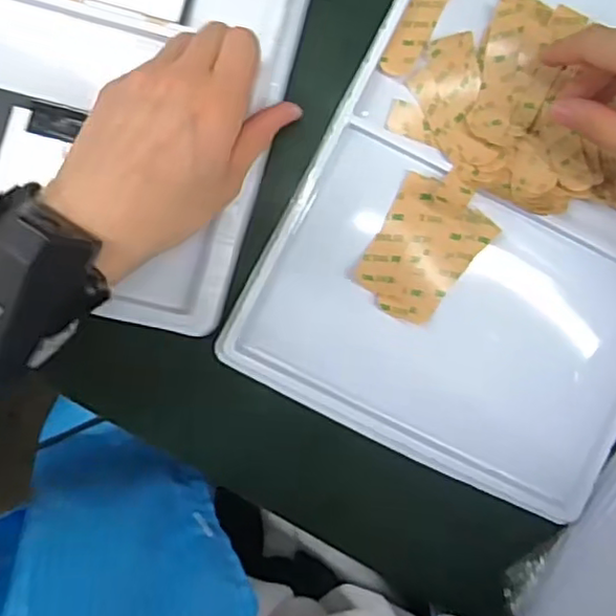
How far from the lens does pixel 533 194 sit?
36.6 centimetres

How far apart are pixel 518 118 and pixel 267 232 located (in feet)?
0.56

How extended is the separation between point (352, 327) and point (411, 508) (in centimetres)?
12.8

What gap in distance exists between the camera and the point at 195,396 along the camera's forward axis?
0.48 m

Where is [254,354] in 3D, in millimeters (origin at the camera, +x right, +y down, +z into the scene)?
(-29, 24, 399)

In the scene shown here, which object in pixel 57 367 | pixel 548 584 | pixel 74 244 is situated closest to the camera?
pixel 74 244

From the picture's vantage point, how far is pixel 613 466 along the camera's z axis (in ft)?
1.30

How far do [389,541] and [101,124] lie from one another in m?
0.31

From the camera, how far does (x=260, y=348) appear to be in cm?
40.0

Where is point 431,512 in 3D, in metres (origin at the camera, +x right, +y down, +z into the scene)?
(0.082, 0.127, 0.433)

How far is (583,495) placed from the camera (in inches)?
15.75

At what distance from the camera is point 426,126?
382 mm

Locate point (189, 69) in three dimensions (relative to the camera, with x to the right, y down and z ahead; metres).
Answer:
(-0.058, -0.121, 0.316)

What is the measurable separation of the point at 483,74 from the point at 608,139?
107 mm

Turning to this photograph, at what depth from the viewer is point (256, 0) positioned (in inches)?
14.24

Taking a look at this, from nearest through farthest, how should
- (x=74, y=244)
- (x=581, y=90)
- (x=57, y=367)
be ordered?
(x=74, y=244) < (x=581, y=90) < (x=57, y=367)

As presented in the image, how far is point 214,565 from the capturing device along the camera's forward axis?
331mm

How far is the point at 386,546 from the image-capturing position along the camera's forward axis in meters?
0.44

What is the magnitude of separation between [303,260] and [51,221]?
0.550ft

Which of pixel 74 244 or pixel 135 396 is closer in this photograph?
pixel 74 244

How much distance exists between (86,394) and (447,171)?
289mm

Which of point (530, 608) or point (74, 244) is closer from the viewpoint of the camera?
point (74, 244)
